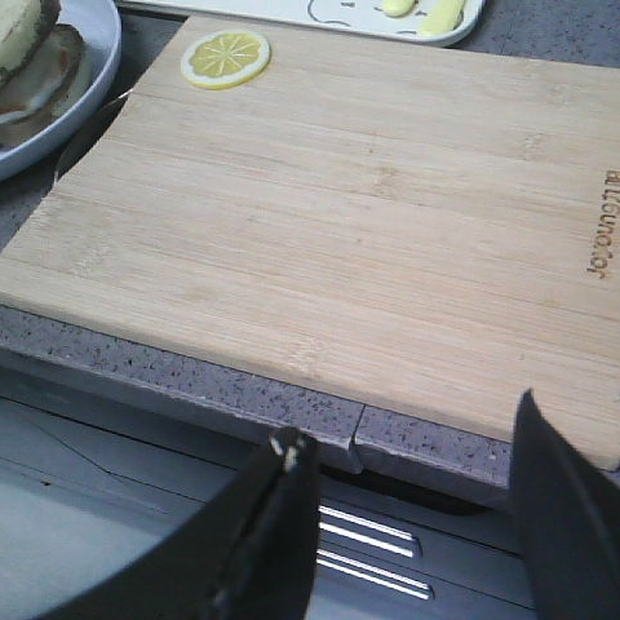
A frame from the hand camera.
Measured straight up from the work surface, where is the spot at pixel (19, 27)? 5.9 centimeters
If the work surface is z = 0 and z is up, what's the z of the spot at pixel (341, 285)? 1.5 centimeters
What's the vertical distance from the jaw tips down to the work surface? 15.5 centimeters
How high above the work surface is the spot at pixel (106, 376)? 0.0 centimeters
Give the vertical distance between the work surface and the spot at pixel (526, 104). 1.7 centimeters
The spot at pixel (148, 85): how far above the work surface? 1.5 centimeters
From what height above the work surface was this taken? 26.9 centimeters
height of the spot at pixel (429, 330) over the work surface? 1.5 centimeters
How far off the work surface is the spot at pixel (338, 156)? 1.6 centimeters
